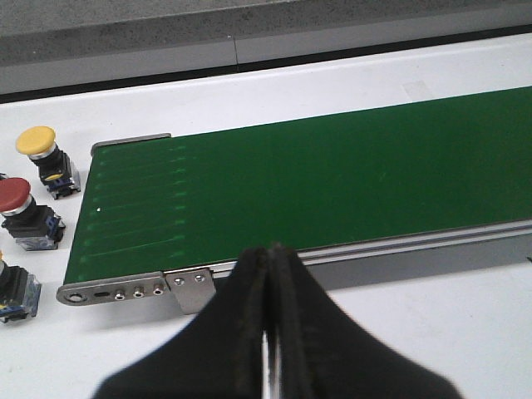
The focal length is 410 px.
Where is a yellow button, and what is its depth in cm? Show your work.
Position in the image: (36, 140)
Edge pixels: (17, 140), (53, 140)
Span in the image = 53 - 17 = 36 px
True span ≈ 3.6 cm
Distance from the camera = focal length * true span / span in the image = 410 * 3.6 / 36 = 41.0 cm
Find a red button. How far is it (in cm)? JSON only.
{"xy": [13, 187], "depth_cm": 36.5}
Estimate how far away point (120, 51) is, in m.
0.539
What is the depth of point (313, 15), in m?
0.529
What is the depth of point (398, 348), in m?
0.323
